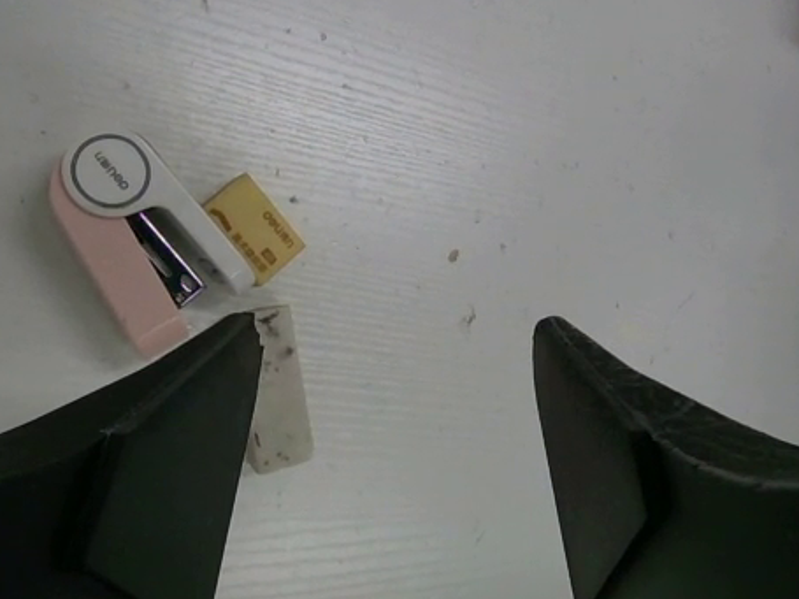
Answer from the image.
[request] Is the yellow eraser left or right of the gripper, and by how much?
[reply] left by 2.0in
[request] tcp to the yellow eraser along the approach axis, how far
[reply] 2.8in
